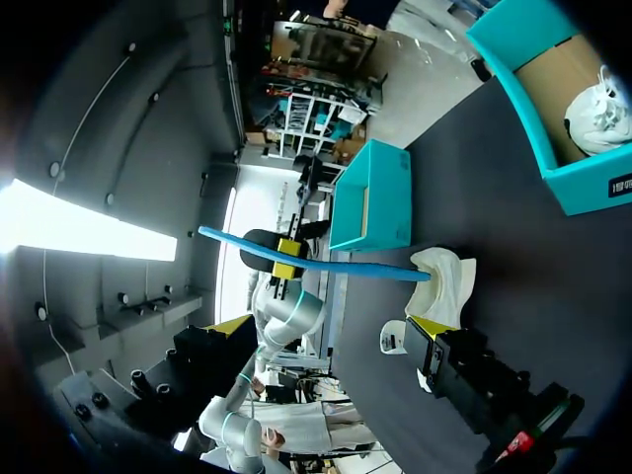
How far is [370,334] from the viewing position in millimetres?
686

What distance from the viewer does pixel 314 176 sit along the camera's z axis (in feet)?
11.553

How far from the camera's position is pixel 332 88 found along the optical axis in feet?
8.348

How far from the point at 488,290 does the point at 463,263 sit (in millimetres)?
71

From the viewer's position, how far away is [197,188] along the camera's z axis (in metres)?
4.046

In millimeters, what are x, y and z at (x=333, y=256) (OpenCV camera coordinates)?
(10, 89, 1407)

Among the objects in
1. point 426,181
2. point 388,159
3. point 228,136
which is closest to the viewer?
point 426,181

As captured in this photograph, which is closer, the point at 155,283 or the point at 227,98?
the point at 155,283

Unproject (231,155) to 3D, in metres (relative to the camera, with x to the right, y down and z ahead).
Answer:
(-2.604, -2.278, 4.611)

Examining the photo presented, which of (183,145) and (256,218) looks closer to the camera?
(183,145)

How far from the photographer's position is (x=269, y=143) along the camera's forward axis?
4.779m

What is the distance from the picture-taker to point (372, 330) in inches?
26.51

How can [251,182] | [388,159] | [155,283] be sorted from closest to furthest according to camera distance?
[388,159] < [155,283] < [251,182]

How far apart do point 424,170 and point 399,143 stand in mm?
1969

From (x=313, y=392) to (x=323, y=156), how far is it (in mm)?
5791

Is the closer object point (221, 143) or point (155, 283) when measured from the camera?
point (155, 283)

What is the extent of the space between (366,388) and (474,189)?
0.720m

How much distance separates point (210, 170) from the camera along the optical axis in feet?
14.646

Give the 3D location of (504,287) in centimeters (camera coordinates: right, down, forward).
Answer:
(28.2, 7.3, 24.8)

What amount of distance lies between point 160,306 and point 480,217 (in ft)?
13.560

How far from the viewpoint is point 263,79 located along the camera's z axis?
224.9 cm

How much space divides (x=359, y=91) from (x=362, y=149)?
2.910 metres

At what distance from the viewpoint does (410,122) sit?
6.246 feet
